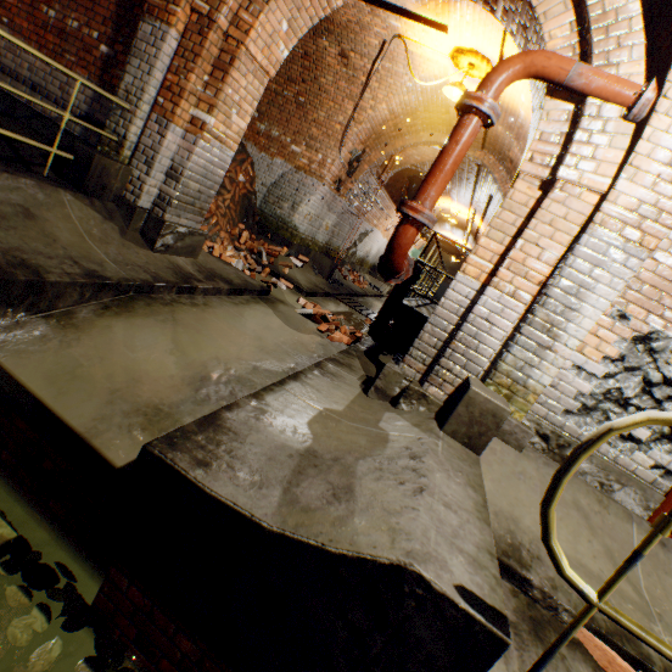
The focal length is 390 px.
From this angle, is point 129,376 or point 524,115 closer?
point 129,376

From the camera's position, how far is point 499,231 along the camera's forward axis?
11.6 ft

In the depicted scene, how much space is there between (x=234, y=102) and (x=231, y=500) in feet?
14.4

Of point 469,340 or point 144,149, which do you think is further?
point 144,149

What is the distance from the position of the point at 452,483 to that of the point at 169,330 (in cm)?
258

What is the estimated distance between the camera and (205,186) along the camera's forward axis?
4.77 meters

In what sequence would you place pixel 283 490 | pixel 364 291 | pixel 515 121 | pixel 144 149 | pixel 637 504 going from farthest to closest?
pixel 364 291
pixel 515 121
pixel 144 149
pixel 637 504
pixel 283 490

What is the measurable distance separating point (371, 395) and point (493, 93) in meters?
2.88

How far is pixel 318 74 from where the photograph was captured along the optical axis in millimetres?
8264

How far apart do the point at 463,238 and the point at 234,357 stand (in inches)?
850

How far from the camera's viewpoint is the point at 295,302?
276 inches

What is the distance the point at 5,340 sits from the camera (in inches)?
101

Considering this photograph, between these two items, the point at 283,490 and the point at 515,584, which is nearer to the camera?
the point at 283,490

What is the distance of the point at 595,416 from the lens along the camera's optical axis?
3424 mm

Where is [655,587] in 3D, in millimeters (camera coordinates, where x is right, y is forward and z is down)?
(2183, 2827, 1717)

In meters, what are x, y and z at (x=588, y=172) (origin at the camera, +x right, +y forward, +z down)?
(2.02, 3.15, -1.32)

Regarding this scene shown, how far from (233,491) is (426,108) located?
898cm

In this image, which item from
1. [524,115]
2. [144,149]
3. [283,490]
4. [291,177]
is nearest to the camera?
[283,490]

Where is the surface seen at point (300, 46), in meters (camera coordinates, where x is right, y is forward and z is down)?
(-0.78, 8.03, -6.19)

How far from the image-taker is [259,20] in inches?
156

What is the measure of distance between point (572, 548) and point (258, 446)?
7.47 feet

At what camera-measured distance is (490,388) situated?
11.4 ft

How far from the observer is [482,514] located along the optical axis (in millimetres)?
2278
